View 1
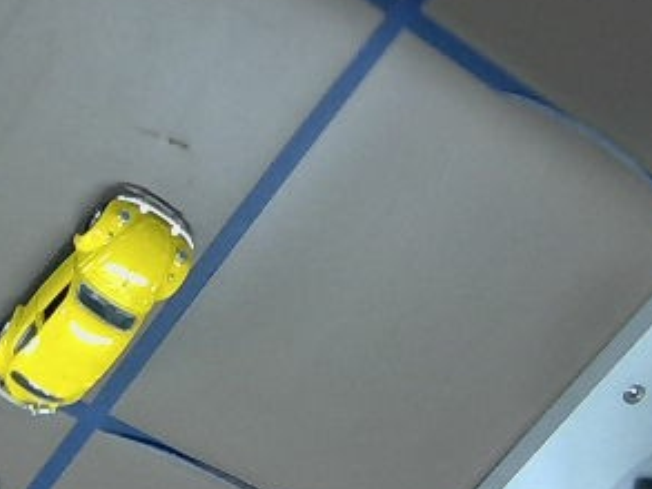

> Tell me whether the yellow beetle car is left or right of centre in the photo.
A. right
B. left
B
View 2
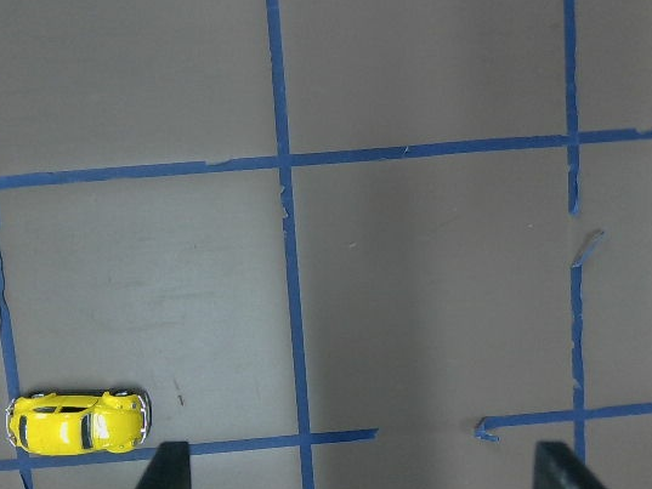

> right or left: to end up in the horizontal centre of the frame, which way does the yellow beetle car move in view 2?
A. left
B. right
B
